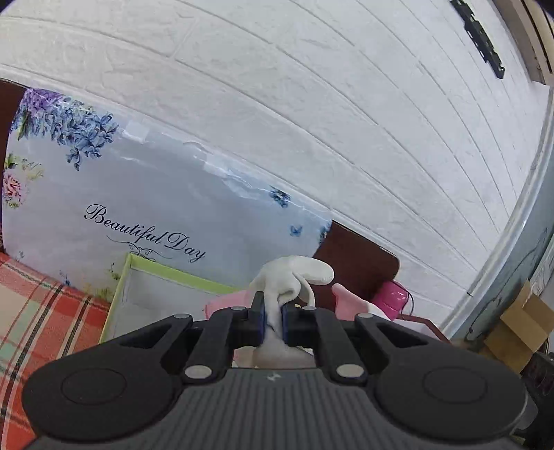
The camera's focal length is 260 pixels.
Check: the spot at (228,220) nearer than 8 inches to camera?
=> No.
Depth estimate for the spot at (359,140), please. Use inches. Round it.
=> 14 inches or so.
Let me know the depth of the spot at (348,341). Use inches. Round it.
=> It's 3 inches away.
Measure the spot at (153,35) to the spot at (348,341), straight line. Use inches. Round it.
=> Best guess: 14 inches.
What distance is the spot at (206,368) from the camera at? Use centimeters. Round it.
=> It's 6 centimeters away.
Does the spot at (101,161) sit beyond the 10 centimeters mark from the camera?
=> Yes.
